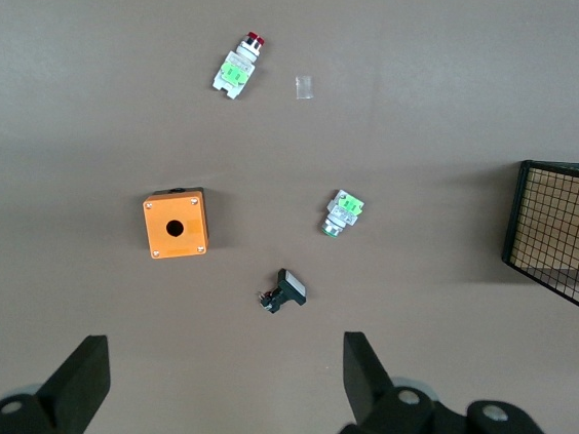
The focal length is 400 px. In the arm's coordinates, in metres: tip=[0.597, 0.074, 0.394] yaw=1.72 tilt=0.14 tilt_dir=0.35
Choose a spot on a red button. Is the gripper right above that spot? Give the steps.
Red button: pixel (235, 69)
Going straight down, the gripper lands at: (237, 172)
Gap right in the picture ≈ 0.001 m
Gap up in the picture ≈ 0.136 m
Picture right, in the arm's axes = (cos(yaw), sin(yaw)) = (cos(1.72), sin(1.72)) = (-0.149, 0.989)
Picture up, in the arm's axes = (-sin(yaw), cos(yaw)) = (-0.989, -0.149)
Move = gap right × picture right + gap up × picture up = 0.001 × (-0.149, 0.989) + 0.136 × (-0.989, -0.149) = (-0.135, -0.019) m
Goal = tip + move = (0.597, 0.074) + (-0.135, -0.019) = (0.462, 0.055) m
Length of the move = √((-0.135)² + (-0.019)²) = 0.136 m
Lined up (within 0.02 m)? 0.136 ≥ 0.02, so no
